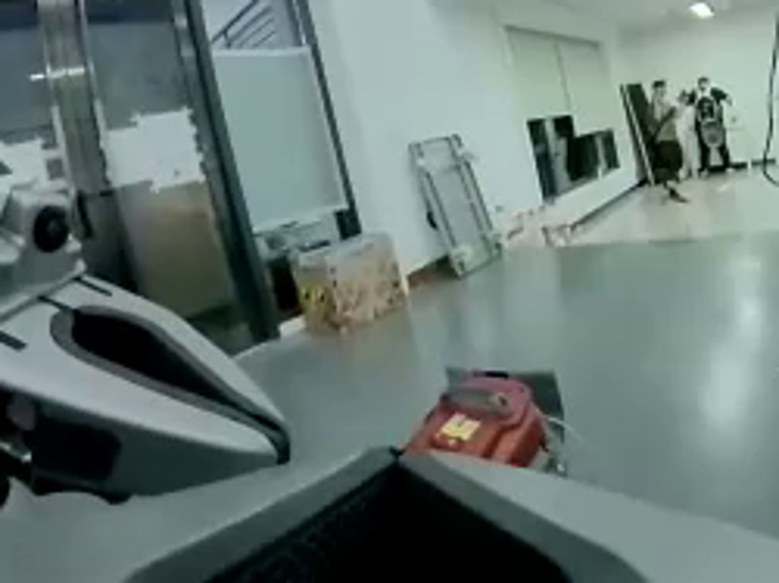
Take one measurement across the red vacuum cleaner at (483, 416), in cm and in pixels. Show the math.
Actual span ≈ 21.8 cm
Edge pixels: (431, 408), (545, 426)
Span in pixels = √((545 - 431)² + (426 - 408)²) = 115 px
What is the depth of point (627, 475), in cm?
110.3
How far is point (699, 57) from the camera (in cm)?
653.6
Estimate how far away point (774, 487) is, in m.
0.866
